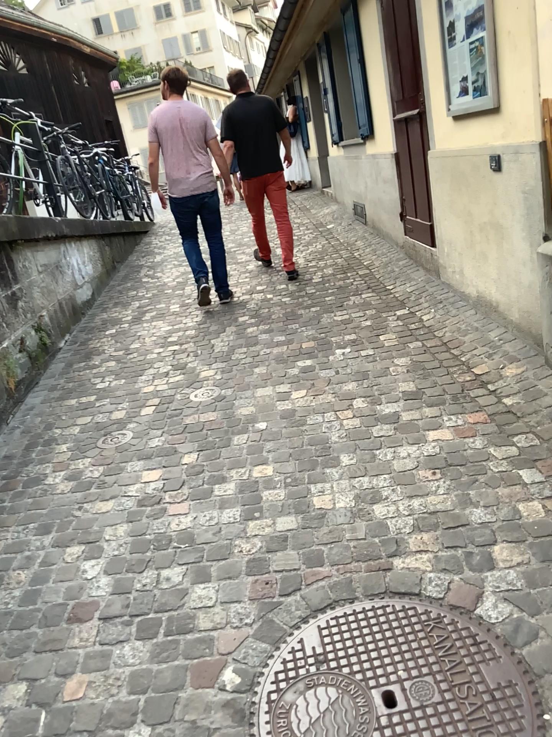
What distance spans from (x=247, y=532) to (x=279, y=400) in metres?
1.09

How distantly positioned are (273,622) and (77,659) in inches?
24.0

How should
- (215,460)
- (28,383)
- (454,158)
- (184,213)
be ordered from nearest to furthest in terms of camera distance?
(215,460)
(454,158)
(28,383)
(184,213)

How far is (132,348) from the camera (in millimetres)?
4477

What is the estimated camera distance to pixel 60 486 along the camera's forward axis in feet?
9.37

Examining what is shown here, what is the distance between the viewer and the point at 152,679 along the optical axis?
5.79 ft

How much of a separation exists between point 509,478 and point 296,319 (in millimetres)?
2431

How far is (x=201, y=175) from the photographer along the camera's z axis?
482 centimetres

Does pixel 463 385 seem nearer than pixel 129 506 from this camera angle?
No

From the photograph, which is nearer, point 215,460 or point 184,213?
point 215,460

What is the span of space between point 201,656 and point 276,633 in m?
0.23

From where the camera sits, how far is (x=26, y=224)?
450cm

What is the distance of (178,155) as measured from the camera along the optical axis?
482 cm

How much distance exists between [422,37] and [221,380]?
2595mm

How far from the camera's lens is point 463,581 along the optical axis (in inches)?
75.0

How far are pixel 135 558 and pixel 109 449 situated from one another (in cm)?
95

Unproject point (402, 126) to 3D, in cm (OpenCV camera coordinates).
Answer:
(97, -185, 472)

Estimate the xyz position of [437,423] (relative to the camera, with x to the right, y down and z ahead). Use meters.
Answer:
(0.73, 0.26, 2.81)

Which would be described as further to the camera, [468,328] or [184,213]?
[184,213]

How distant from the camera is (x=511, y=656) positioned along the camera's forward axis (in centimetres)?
164

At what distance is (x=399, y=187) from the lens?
16.3 ft

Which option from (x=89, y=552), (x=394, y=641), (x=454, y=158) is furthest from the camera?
(x=454, y=158)

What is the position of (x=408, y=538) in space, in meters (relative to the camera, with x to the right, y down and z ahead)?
(0.46, 0.60, 2.13)
